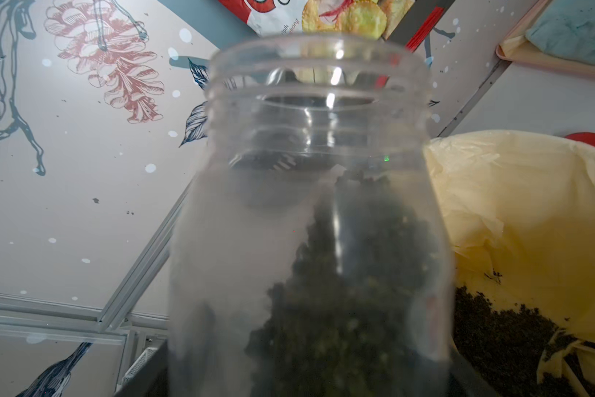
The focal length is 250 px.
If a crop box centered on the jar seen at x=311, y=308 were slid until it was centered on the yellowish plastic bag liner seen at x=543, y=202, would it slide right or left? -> Right.
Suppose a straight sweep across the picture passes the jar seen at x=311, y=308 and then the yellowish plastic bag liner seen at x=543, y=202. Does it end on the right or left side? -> Right.
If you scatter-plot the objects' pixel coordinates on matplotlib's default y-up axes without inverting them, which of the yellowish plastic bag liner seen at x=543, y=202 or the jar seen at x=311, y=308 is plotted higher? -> The jar.
